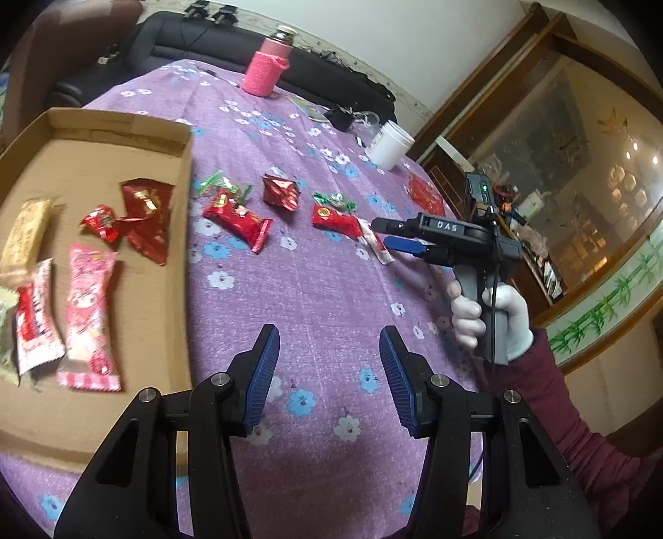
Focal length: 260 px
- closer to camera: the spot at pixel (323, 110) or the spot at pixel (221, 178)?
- the spot at pixel (221, 178)
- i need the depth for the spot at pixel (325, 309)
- 0.238 m
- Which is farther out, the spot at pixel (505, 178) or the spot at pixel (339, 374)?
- the spot at pixel (505, 178)
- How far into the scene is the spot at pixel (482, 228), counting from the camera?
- 0.227 m
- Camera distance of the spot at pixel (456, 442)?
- 0.050 m
